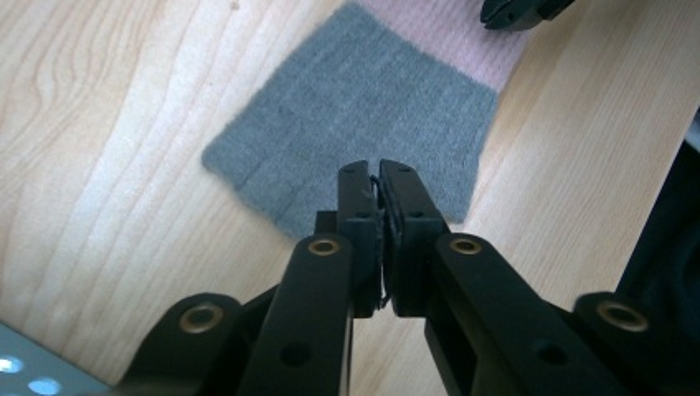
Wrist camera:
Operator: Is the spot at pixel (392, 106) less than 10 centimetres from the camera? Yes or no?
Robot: no
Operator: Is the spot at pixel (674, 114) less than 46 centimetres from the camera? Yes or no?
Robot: yes
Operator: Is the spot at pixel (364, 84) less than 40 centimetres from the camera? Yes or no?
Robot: yes
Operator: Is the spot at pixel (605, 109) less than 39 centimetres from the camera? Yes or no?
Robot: yes
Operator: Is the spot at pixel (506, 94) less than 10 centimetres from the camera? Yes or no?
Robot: no
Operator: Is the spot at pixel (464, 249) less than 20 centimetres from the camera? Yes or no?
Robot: yes
